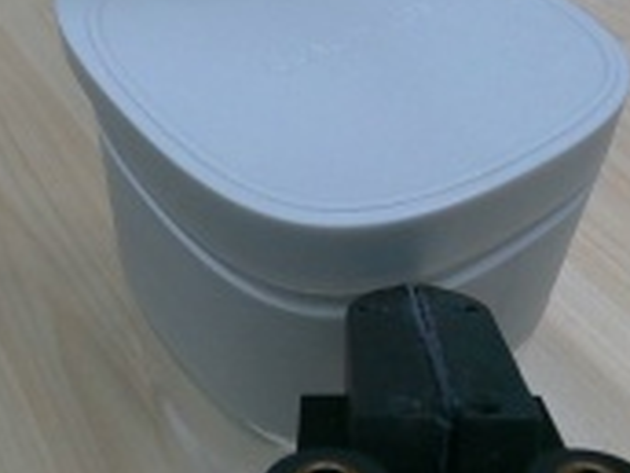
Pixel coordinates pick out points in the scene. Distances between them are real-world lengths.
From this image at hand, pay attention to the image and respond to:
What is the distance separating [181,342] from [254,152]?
0.101 feet

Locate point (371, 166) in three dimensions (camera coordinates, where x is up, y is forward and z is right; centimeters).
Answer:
(0.8, 8.9, 0.6)

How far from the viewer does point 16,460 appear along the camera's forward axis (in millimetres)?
197

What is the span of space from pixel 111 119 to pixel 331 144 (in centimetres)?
3.2

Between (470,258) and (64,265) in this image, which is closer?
(470,258)

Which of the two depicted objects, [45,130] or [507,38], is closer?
[507,38]

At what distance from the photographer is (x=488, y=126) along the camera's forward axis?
0.361ft

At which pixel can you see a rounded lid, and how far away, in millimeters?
(338, 82), 114 millimeters

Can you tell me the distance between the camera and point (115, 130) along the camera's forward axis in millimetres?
115

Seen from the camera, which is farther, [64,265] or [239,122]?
[64,265]

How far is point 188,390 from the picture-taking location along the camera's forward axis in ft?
0.69

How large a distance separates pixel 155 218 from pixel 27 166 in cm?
16.9

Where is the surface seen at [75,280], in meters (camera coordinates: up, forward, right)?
(-0.013, 0.236, -0.070)

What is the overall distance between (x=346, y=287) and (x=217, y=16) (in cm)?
5.7

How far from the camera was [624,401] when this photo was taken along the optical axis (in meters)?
0.21

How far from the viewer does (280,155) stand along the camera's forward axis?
0.10 m

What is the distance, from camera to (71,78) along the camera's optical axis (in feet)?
0.99

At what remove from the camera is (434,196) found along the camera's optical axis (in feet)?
0.28
